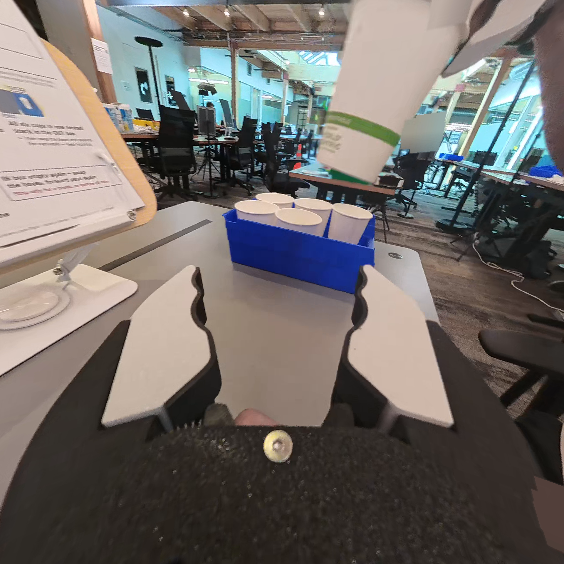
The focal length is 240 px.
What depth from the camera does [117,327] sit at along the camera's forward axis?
3.28 inches

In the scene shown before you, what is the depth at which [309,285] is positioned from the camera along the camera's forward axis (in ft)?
1.506

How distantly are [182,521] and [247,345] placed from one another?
0.936 feet

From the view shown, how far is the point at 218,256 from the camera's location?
0.521 metres

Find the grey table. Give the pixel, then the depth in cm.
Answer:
(268, 351), 31.5 cm

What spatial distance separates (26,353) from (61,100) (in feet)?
1.000

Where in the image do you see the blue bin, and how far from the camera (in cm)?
[299, 259], 44.4 cm

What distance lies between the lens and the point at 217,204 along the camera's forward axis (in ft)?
10.695

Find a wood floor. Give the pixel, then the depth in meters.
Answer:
(476, 293), 1.957 meters

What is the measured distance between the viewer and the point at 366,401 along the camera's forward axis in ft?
0.218

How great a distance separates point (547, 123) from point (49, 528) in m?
0.555

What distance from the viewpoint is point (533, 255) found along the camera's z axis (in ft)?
7.653

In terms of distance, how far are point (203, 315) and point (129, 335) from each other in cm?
2.9

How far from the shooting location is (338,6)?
4570mm

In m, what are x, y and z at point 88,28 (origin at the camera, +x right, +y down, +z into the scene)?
(-3.151, -4.129, 3.861)

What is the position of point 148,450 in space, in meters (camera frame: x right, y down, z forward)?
(-0.027, 0.035, 0.049)

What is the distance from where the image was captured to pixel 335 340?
0.342 meters

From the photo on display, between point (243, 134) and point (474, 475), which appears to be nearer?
point (474, 475)

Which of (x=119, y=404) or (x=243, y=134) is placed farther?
(x=243, y=134)

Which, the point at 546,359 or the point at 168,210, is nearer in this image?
the point at 546,359
